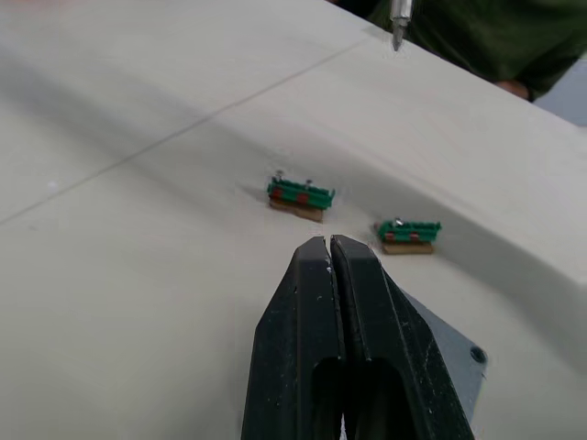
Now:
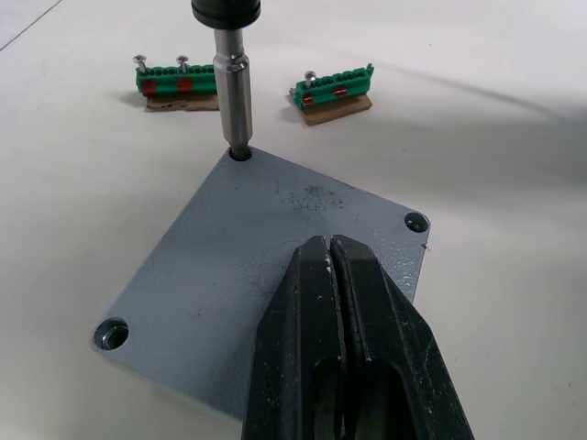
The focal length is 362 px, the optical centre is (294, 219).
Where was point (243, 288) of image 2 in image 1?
hidden
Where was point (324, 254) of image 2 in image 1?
on the gripper
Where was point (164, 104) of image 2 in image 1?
[282, 206]
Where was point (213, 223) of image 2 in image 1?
hidden
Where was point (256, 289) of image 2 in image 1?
hidden
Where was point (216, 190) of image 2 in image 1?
hidden
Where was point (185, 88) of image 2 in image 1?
[302, 200]
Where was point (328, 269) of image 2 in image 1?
on the gripper
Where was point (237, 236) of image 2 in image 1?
hidden
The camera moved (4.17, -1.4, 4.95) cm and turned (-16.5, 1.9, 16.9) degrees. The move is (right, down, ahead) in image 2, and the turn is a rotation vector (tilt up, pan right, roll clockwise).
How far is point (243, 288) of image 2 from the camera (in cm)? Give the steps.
Same point in image 1: hidden, so can't triangulate
Estimated depth ≈ 9.7 cm
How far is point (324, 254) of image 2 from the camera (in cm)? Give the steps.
Same point in image 1: it moves with the camera, so can't triangulate
Estimated depth ≈ 8.6 cm
